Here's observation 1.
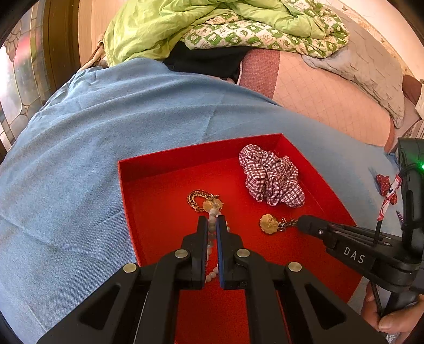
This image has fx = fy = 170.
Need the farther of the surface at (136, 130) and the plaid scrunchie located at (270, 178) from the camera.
surface at (136, 130)
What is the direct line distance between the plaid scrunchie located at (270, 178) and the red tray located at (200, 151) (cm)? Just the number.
8.8
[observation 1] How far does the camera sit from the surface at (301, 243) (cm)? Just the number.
16.1
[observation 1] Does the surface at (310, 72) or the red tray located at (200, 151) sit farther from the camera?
surface at (310, 72)
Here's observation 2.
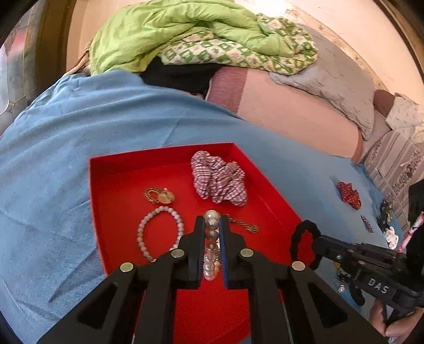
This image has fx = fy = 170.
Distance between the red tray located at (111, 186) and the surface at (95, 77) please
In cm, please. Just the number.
41.9
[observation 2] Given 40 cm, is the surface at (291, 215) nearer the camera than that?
Yes
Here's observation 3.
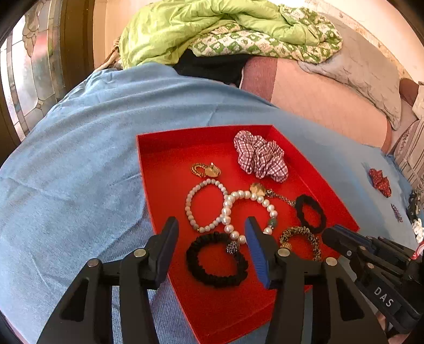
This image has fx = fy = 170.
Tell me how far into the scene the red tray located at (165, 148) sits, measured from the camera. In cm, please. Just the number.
23.3
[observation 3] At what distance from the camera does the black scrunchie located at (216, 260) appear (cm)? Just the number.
14.2
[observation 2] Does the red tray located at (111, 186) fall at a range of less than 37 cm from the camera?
Yes
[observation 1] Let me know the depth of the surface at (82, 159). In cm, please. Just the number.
17.5
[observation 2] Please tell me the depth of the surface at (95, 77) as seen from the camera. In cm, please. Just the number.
35.3
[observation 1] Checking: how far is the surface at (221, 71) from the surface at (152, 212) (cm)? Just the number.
48.4
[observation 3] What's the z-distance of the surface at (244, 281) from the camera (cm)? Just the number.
13.1
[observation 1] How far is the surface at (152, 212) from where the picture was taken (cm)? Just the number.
15.7
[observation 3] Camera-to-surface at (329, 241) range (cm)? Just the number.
12.4
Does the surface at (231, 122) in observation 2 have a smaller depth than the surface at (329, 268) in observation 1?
No
